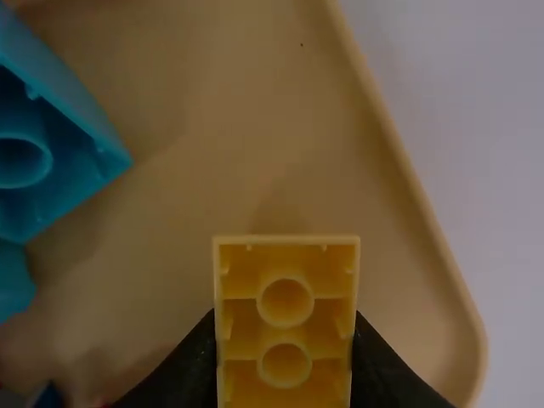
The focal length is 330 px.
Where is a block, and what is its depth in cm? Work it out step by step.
Location: (286, 288)
Edge pixels: (215, 321), (354, 321)
Apparent size = 354 - 215 = 139 px
Actual size ≈ 3.2 cm
Depth = focal length * actual size / apparent size = 330 * 3.2 / 139 = 7.6 cm
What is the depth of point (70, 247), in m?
0.09
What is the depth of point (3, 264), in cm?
7.5
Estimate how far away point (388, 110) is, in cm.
9.6
